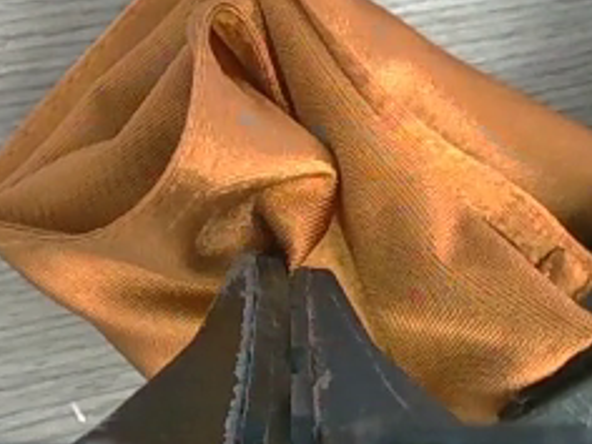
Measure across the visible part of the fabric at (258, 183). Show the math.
Physical size ≈ 9.1 cm
Opposite edges: (71, 71), (561, 365)
Size in the image = √((561 − 71)² + (365 − 71)²) = 571 px
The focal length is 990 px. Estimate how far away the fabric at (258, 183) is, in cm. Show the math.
Depth = focal length × physical size ÷ size in the image = 990 × 9.1 ÷ 571 = 15.8 cm
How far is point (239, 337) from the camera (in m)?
0.11
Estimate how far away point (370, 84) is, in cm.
14.6
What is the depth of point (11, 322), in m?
0.17
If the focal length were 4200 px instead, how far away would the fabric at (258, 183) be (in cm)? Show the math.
Depth = focal length × physical size ÷ size in the image = 4200 × 9.1 ÷ 571 = 66.9 cm
